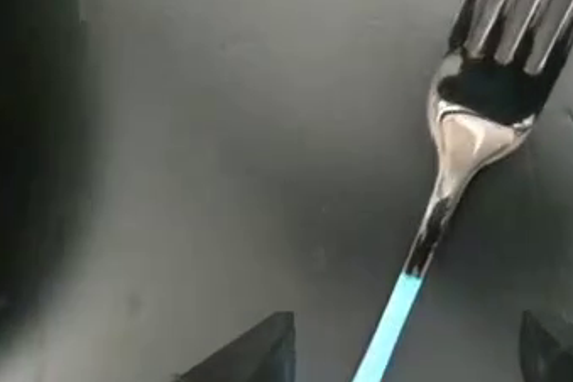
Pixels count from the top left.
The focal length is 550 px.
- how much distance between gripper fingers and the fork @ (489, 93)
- 2.3 inches
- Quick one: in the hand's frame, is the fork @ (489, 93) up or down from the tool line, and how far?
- 1.7 inches up
